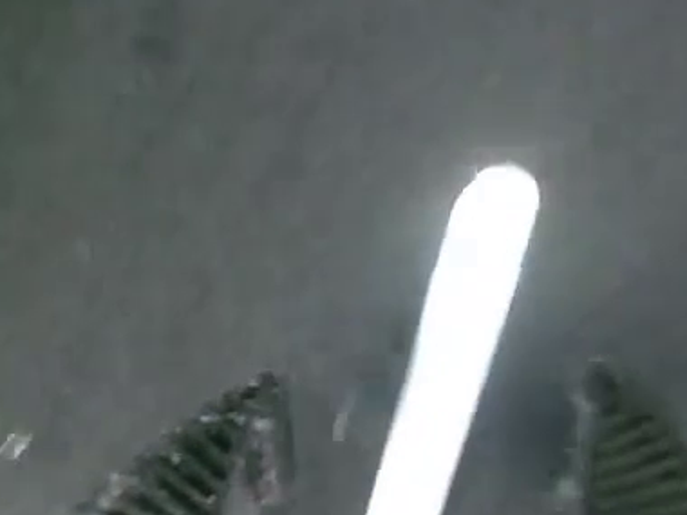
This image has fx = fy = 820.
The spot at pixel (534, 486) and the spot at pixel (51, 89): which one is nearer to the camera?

The spot at pixel (51, 89)

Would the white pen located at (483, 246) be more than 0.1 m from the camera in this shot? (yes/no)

Yes

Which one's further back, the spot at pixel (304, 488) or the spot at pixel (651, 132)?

The spot at pixel (304, 488)

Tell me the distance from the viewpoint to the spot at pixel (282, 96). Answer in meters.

0.133 m

